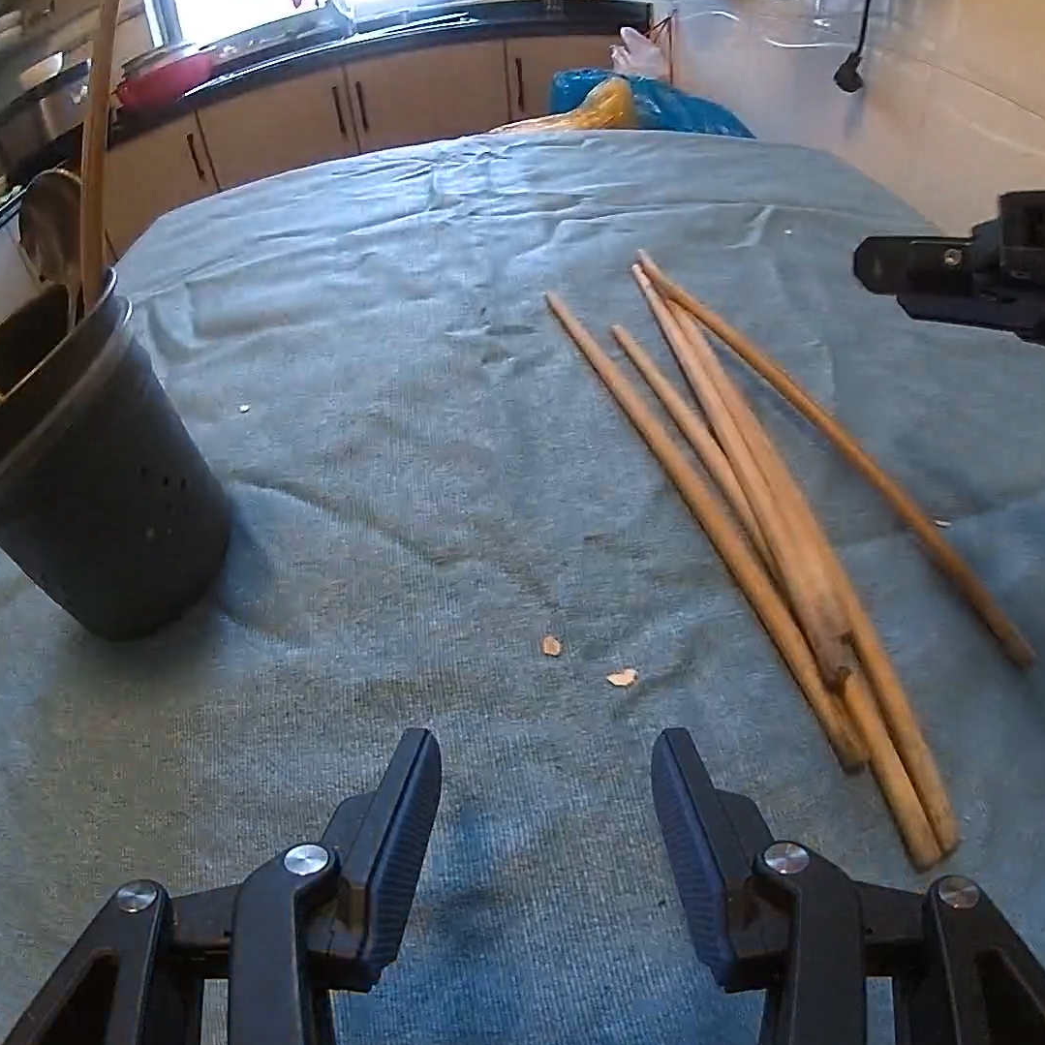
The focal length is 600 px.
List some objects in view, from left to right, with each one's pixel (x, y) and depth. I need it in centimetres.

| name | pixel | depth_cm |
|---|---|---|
| yellow plastic bag | [609, 104] | 65.1 |
| blue plastic bag | [658, 105] | 68.0 |
| wooden chopstick | [693, 428] | 20.6 |
| wooden chopstick | [807, 592] | 16.3 |
| wooden chopstick | [1019, 650] | 15.5 |

